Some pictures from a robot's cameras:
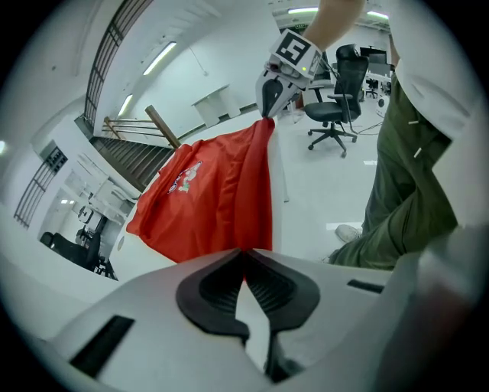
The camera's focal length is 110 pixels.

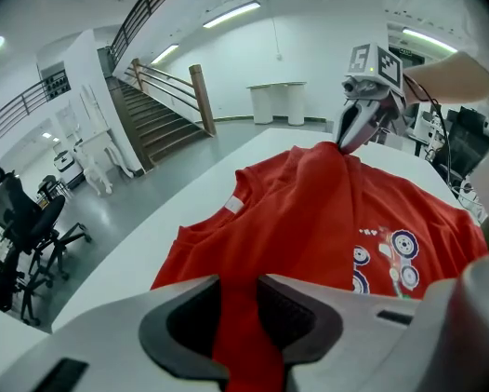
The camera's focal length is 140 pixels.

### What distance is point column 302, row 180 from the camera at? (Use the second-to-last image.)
Looking through the camera, point column 302, row 180 is about 106.4 centimeters away.

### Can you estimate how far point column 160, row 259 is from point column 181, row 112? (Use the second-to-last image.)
Taking depth into account, point column 181, row 112 and point column 160, row 259 are 411.4 centimeters apart.

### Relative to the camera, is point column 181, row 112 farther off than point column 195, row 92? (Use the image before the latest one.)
yes

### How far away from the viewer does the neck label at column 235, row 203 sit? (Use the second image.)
The neck label at column 235, row 203 sits 19.5 centimeters from the camera.

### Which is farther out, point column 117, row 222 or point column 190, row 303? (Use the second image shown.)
In terms of distance to the camera, between point column 117, row 222 and point column 190, row 303 the larger belongs to point column 117, row 222.

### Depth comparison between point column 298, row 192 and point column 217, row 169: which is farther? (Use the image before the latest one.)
Comparing point column 298, row 192 with point column 217, row 169, the object at greater depth is point column 298, row 192.

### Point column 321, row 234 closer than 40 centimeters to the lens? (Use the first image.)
no

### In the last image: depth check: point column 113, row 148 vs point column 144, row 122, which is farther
In terms of distance to the camera, between point column 113, row 148 and point column 144, row 122 the larger belongs to point column 144, row 122.

